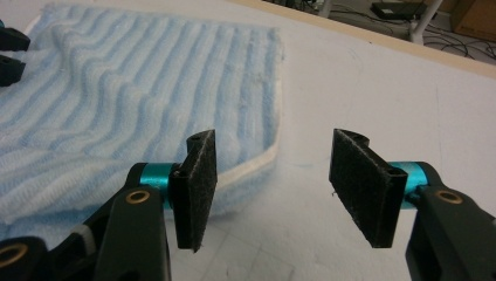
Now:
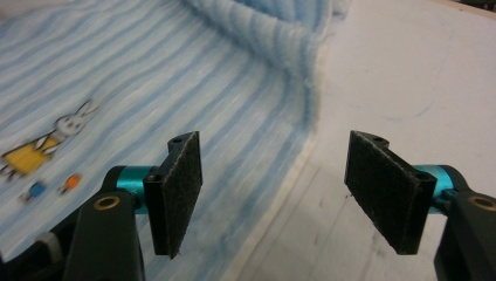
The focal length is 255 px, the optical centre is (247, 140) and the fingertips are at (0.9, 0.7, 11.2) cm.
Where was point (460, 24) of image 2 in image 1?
[369, 56]
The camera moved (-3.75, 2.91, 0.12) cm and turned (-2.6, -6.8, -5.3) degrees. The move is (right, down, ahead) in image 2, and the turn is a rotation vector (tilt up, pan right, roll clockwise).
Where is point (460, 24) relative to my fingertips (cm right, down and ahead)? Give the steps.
Same point in image 1: (369, 56)
Lens distortion: small
With the camera's turn undone = (369, 56) rotated by (2.6, 6.8, 5.3) degrees = (420, 51)
Parallax in x = 420 − 460 = -40 px
Pixels from centre = 420 − 247 = 173 px
Depth = (focal length × move right − pixels from centre × move ahead) / parallax = (255 × (-3.75) − 173 × 0.12) / (-40) = (-956.25 − 20.76) / (-40) = -977.01 / (-40) = 24.4 cm
Right of the camera ≈ 20.5 cm
Down from the camera ≈ -11.2 cm
From the fingertips = (right, down, depth) − fingertips = (20.5, -11.2, 24.4) − (0.9, 0.7, 11.2) = (19.6, -11.9, 13.2) cm
Would closing now pinch that exact spot? no
